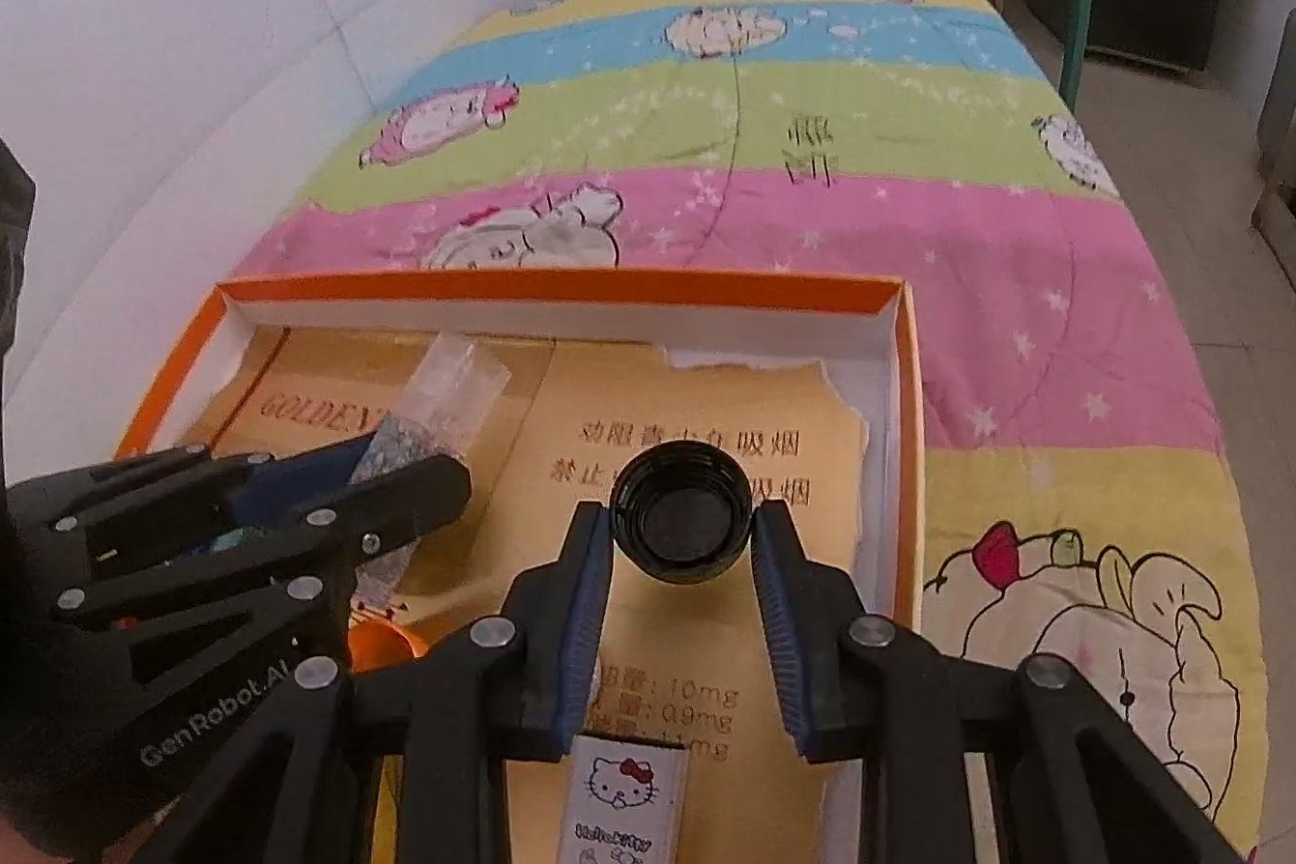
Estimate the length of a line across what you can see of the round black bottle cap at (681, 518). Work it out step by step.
Actual span ≈ 3.1 cm
Edges: (681, 441), (681, 585)
Apparent span = 585 - 441 = 144 px
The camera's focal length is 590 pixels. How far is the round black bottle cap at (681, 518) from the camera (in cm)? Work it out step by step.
Depth = focal length * actual span / apparent span = 590 * 3.1 / 144 = 12.7 cm
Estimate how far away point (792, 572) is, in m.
0.097
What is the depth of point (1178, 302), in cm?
78.3
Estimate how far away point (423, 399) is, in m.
0.157
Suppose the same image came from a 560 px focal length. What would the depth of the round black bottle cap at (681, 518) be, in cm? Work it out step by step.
Depth = focal length * actual span / apparent span = 560 * 3.1 / 144 = 12.1 cm
